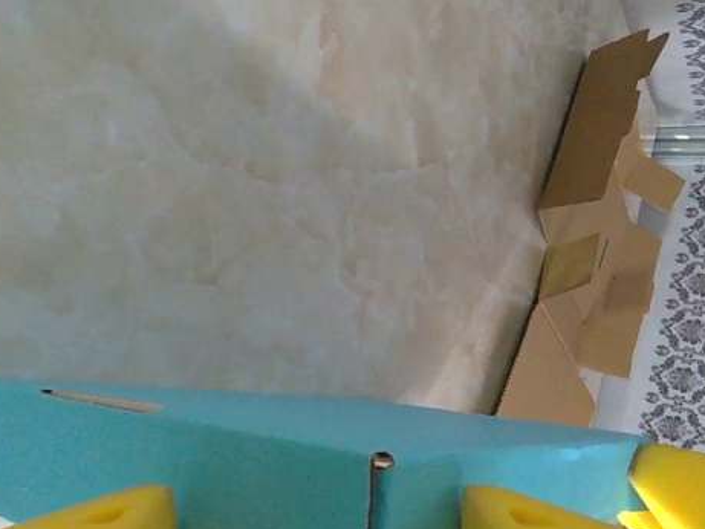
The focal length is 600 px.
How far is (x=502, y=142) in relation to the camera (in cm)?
40.2

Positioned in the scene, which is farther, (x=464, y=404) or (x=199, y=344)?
(x=464, y=404)

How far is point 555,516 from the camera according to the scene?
0.080 m

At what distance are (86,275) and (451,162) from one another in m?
0.230

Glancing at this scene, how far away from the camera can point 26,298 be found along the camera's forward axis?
16.0cm

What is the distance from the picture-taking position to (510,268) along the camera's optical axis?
44.1 cm

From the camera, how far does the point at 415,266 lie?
33.1 cm

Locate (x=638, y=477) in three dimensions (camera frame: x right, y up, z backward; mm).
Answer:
(95, -71, -202)

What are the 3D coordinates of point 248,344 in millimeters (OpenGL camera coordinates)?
(-41, -32, -233)

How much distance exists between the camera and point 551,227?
48.0 centimetres

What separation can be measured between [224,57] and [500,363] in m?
0.323

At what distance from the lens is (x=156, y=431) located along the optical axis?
0.097 metres

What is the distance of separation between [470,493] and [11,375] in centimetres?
13.2

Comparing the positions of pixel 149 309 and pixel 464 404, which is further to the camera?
pixel 464 404

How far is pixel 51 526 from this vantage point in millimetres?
71

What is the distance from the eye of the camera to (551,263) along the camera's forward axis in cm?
48.6

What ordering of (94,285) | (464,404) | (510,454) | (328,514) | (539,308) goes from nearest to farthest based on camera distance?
(328,514)
(510,454)
(94,285)
(464,404)
(539,308)

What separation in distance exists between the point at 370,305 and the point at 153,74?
0.510 ft

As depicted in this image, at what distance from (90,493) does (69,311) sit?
0.079 m

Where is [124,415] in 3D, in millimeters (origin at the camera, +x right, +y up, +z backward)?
(-40, -27, -103)

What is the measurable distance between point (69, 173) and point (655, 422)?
0.755 meters

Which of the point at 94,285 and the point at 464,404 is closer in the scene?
the point at 94,285

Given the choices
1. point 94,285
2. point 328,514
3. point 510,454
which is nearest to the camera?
point 328,514
